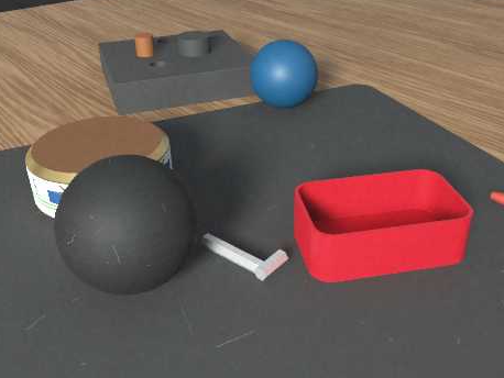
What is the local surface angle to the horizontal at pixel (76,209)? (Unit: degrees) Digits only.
50
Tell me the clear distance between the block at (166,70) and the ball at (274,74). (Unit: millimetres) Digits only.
7
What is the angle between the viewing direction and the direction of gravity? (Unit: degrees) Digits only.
58
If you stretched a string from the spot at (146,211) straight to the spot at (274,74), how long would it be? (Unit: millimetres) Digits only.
224
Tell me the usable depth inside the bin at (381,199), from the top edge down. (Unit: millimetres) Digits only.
26
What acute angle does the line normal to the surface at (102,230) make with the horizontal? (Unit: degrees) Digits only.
28
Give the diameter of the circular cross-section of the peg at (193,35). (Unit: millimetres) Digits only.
31
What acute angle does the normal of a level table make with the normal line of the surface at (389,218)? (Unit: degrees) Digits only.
1
